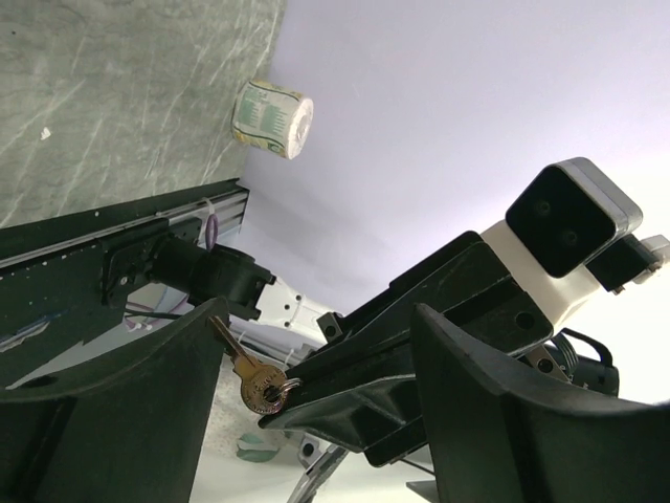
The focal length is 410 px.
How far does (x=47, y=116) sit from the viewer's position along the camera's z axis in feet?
0.998

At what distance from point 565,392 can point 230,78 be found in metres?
0.585

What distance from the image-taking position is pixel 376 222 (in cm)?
76.1

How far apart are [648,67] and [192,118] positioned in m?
0.666

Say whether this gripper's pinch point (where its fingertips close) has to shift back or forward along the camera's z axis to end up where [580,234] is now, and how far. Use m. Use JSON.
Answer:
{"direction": "forward", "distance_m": 0.027}

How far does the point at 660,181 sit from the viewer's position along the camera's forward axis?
2.130ft

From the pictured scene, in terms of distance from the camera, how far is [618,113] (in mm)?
635

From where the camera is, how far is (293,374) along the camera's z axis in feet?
0.456

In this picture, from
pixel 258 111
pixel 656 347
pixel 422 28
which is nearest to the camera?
pixel 258 111

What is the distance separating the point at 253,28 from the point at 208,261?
0.333 meters

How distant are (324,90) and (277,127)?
16.8cm

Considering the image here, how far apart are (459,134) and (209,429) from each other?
772mm

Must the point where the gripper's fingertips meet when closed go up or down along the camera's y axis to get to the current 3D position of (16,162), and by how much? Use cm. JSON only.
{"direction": "up", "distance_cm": 8.4}

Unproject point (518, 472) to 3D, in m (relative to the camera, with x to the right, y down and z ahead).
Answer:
(0.028, 0.033, 0.062)

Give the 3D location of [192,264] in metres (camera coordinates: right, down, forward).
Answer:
(-0.174, 0.013, 0.504)

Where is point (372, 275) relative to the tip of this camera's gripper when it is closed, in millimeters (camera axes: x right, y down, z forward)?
(80, 23, 643)

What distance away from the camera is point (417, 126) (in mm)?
700

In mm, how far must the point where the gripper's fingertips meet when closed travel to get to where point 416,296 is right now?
48

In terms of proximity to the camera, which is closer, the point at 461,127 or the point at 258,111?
the point at 258,111

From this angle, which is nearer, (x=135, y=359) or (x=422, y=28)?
(x=135, y=359)

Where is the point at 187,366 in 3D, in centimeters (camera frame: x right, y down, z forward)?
(-3.8, 2.9, 10.6)

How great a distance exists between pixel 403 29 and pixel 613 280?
24.07 inches

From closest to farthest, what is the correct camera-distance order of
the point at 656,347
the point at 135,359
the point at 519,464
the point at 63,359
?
the point at 519,464 → the point at 135,359 → the point at 63,359 → the point at 656,347

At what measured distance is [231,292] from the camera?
485mm

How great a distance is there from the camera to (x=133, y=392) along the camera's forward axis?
78 millimetres

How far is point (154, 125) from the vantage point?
1.426ft

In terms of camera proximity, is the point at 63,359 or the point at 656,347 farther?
the point at 656,347
